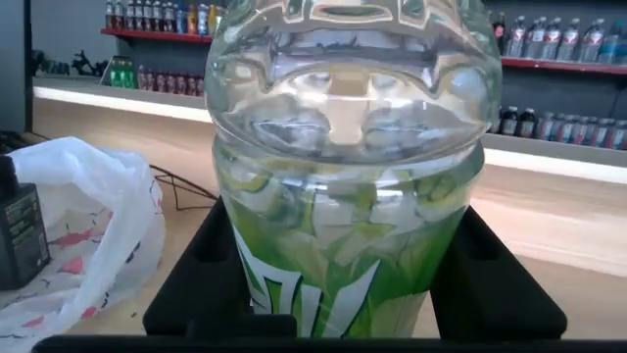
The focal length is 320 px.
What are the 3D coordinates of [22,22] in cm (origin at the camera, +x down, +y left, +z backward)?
(-26.1, 48.8, -53.8)

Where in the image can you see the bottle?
(349,186)

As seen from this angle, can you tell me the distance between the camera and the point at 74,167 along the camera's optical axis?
1.292 feet

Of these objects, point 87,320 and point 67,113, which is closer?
point 87,320

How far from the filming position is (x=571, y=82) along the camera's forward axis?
1583 millimetres

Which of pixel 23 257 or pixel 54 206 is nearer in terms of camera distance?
pixel 23 257

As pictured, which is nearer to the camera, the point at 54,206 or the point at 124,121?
the point at 54,206

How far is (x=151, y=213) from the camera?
38.3 cm

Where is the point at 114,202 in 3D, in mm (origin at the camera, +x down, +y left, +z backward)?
(32, 251, -405)

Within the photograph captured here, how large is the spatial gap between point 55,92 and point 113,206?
11.51 inches

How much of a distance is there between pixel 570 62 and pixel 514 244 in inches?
60.14

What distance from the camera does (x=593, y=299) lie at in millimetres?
412

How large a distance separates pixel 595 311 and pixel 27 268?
2.145 ft

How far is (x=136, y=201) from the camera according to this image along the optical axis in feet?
1.170

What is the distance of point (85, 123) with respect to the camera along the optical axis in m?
0.654

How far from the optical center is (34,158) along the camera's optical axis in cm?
38.6

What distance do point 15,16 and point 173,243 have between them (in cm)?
48.0

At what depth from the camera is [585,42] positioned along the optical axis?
1452 mm
